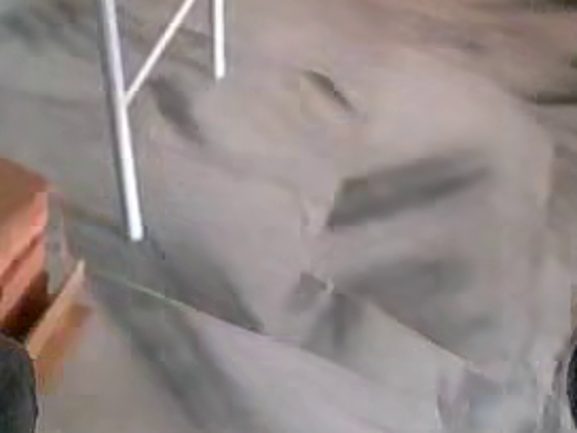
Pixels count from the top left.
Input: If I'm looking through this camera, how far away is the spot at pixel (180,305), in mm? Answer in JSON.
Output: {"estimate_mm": 1031}
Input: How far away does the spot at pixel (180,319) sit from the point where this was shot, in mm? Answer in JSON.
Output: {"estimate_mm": 1015}
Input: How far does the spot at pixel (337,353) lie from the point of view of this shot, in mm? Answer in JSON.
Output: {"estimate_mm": 1046}
